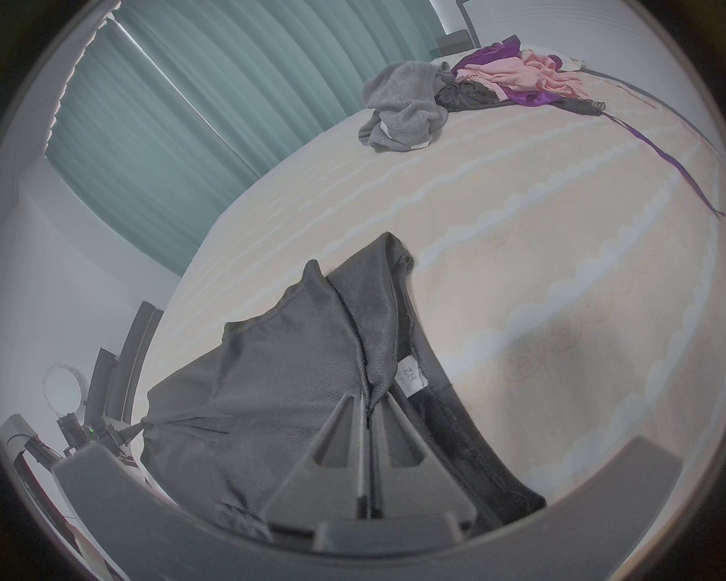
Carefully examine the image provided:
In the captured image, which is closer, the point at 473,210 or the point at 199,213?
the point at 473,210

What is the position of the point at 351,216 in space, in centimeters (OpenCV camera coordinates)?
(-1.4, -8.4, 21.6)

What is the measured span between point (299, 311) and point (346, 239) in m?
0.089

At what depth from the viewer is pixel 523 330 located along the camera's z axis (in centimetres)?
8.7

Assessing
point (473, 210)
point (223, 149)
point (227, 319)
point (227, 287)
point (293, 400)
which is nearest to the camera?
point (293, 400)

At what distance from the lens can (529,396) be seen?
70mm

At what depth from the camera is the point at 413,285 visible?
133 mm

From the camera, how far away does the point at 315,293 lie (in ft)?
0.497

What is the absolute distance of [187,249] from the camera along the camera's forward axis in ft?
5.429

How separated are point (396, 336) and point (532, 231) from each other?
0.120 meters

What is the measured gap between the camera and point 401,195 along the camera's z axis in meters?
0.195

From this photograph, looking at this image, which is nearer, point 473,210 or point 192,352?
point 473,210

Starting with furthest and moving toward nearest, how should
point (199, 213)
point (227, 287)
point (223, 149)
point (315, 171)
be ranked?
point (199, 213), point (223, 149), point (315, 171), point (227, 287)

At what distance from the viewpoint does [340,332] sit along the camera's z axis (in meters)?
0.121

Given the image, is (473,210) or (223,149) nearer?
(473,210)

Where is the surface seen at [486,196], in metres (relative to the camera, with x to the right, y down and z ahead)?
(0.105, -0.080, 0.141)

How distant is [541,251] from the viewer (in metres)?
0.099

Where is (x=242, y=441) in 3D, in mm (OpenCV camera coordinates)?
(-93, 116, 110)

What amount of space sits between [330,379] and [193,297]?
55.1 cm

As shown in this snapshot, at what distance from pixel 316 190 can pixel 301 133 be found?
1.248 metres

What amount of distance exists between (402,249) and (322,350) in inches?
3.59

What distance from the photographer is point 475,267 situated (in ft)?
0.385

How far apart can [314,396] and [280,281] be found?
149 millimetres
